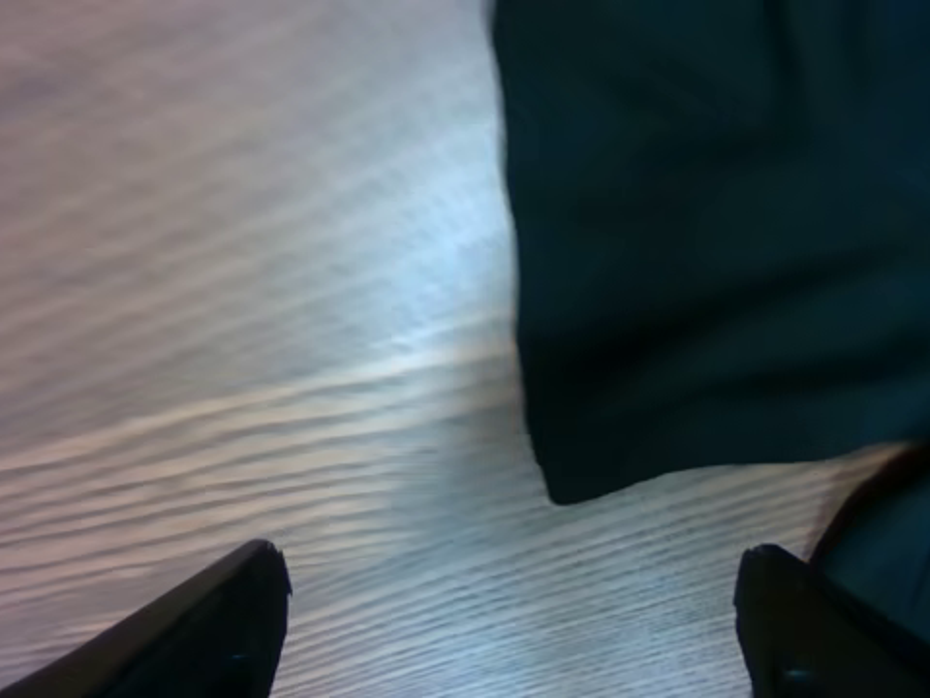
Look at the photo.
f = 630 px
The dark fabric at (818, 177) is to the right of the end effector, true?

Yes.

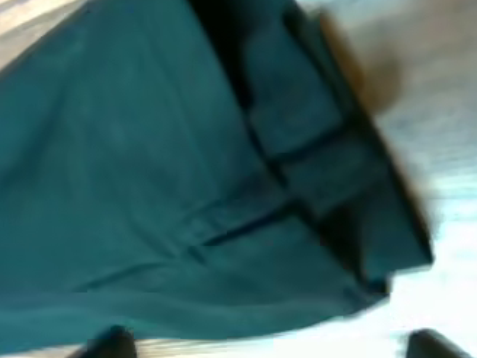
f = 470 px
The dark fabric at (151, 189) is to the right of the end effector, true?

No.

